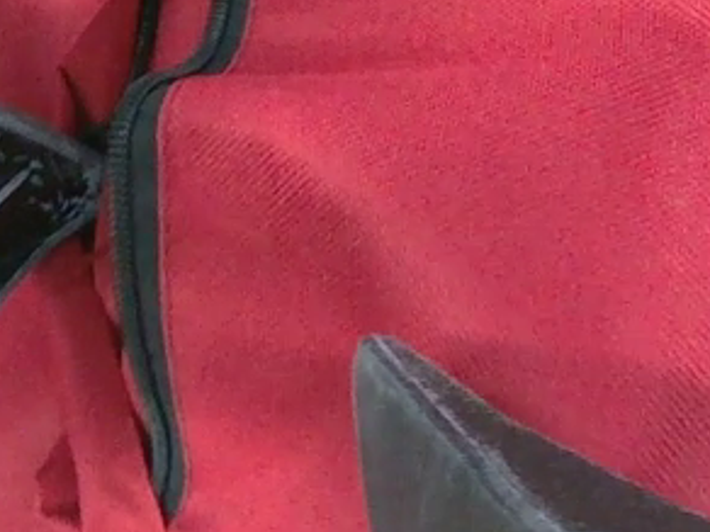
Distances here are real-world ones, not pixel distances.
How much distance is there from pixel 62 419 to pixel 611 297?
4.95 inches

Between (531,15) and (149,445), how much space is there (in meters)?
0.12

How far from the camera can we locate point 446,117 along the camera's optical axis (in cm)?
19.7

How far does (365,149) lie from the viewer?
199 mm

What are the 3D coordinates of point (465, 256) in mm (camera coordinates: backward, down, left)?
(-196, -2, -19)

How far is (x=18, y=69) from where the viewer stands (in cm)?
24.0

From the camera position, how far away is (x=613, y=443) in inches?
7.84

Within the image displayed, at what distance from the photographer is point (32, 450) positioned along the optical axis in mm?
243

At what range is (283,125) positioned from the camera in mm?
205

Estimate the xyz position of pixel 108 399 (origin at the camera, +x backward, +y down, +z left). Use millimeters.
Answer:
(-238, 31, 57)

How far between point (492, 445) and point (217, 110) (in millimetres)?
123

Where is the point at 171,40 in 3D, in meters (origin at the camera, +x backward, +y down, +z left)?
(-0.230, -0.050, 0.041)

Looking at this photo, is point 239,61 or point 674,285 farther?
point 239,61

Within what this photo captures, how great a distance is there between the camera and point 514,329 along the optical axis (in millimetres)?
198

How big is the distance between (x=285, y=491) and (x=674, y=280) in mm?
84

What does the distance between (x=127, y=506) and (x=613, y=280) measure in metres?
0.12

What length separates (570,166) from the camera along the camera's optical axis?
0.632ft

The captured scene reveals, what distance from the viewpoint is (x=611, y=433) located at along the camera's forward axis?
0.20 metres

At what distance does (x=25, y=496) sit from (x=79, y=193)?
7.4 cm
